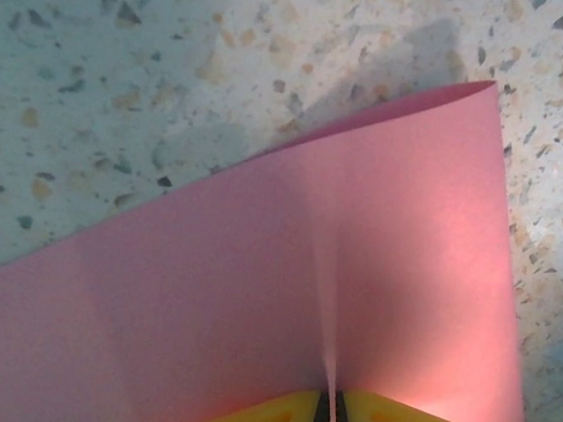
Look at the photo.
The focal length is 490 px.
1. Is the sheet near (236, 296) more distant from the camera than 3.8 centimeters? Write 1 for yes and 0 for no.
1
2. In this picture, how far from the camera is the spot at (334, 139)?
7.1 centimeters
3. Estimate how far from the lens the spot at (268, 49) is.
6.5 centimeters
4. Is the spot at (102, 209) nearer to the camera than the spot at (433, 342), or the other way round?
the spot at (102, 209)
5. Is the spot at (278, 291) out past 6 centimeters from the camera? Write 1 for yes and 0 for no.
1
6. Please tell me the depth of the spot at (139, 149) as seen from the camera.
6.4 centimeters
